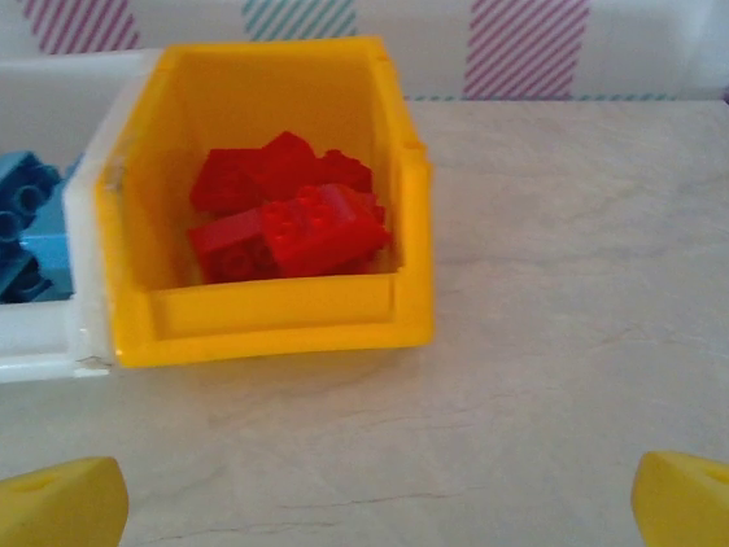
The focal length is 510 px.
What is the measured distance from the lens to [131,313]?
0.603 feet

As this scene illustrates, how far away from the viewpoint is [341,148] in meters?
0.308

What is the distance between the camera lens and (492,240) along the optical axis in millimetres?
278

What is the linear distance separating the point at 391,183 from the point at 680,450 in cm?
15.5

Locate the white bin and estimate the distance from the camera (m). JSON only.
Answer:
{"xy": [13, 358], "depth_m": 0.182}

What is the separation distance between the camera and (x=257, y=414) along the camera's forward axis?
203 mm

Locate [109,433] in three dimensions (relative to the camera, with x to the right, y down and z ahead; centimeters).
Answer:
(-10.1, 6.3, 19.9)

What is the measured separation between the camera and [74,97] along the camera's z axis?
0.282 meters

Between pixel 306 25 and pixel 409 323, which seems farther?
pixel 306 25

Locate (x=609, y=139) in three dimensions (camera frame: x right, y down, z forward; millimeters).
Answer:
(170, -93, 353)

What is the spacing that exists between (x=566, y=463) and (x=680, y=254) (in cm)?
14.7

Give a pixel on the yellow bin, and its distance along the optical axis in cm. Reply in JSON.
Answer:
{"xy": [274, 319], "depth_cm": 19.0}

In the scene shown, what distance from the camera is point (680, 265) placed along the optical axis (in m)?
0.259

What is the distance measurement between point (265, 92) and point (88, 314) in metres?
0.160

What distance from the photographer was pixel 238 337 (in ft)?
0.615

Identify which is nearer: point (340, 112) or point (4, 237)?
point (4, 237)

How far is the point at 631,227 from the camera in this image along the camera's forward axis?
0.283 m

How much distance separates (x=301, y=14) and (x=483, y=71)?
0.150 meters

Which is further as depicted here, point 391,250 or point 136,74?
point 136,74
